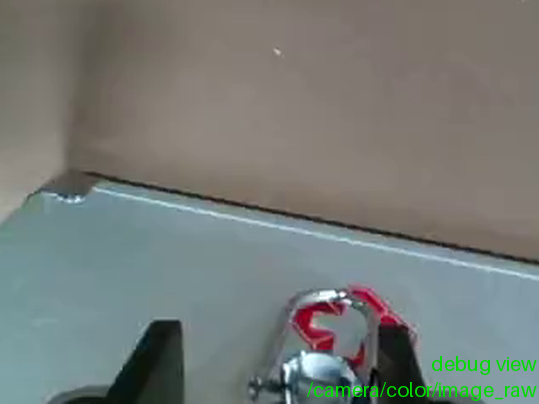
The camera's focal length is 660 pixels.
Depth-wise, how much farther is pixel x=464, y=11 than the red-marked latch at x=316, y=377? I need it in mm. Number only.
28
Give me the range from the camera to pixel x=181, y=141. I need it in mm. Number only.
240
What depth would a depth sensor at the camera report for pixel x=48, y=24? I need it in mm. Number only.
230
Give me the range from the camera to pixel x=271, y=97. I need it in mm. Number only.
220
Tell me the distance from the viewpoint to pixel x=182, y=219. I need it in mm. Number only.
232
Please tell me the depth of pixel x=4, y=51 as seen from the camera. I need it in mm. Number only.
241
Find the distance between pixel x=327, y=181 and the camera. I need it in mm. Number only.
231
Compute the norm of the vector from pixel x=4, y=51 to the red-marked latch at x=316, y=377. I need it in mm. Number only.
166
